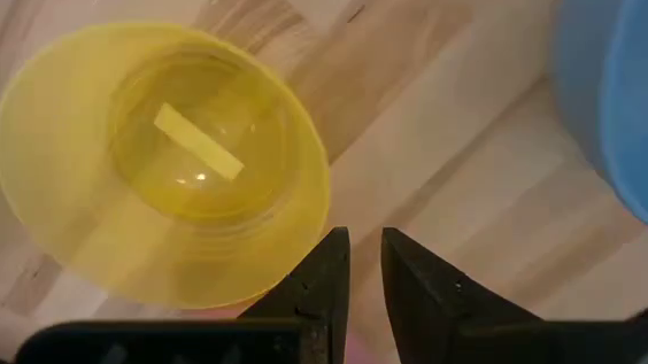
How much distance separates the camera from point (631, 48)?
0.17 meters

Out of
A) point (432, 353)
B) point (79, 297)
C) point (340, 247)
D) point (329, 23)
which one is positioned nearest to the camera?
point (432, 353)

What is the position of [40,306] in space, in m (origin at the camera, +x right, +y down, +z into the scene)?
(-0.179, 0.078, 0.238)

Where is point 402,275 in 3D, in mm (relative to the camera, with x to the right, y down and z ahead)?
(17, 20, 81)

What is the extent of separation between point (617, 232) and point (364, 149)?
174mm

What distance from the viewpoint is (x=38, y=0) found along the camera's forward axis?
155mm

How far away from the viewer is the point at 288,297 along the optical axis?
6.6 cm

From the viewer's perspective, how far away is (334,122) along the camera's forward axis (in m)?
0.19

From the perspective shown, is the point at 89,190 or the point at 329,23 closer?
the point at 329,23

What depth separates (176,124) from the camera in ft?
0.60

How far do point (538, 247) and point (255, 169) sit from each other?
0.595 feet

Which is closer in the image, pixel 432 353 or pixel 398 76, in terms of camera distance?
pixel 432 353

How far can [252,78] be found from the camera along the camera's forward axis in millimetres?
173

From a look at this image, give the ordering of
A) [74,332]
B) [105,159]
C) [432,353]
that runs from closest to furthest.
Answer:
1. [74,332]
2. [432,353]
3. [105,159]

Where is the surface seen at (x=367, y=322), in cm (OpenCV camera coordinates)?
(3.0, 9.7, 25.8)

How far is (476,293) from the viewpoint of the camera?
0.07 metres

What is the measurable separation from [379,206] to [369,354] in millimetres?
130

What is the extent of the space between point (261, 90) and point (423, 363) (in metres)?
0.14

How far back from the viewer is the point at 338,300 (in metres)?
0.07

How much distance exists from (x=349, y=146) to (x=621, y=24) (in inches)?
4.72

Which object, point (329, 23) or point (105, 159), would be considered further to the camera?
point (105, 159)

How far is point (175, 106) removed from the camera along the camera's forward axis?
0.18m

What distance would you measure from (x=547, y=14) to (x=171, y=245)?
224mm
